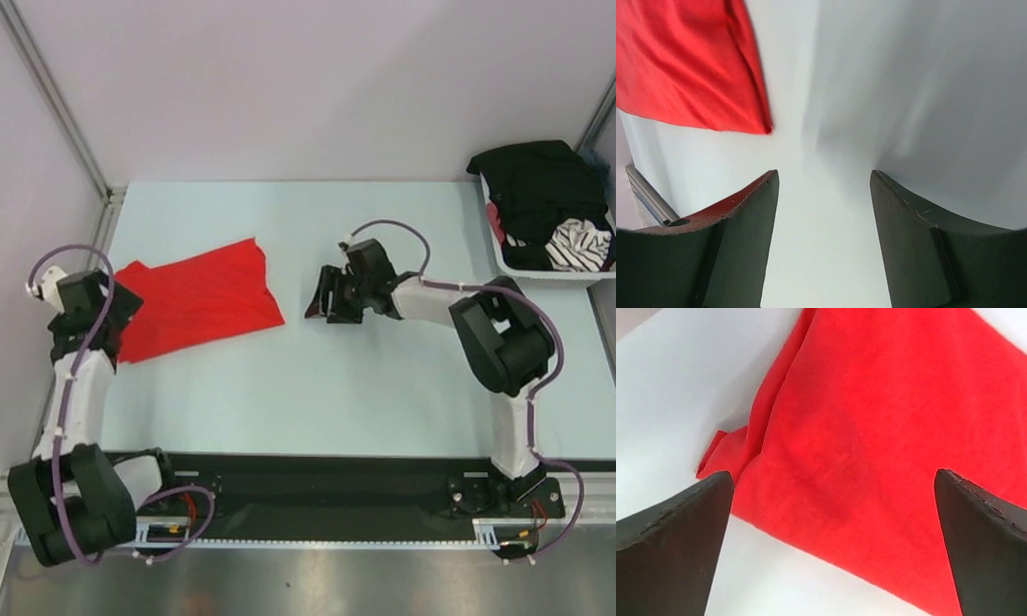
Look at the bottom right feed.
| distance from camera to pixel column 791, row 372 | 252 millimetres |
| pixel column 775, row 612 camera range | 269 millimetres |
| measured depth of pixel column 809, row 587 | 274 millimetres |
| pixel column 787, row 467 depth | 244 millimetres |
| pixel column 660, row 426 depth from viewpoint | 242 millimetres |
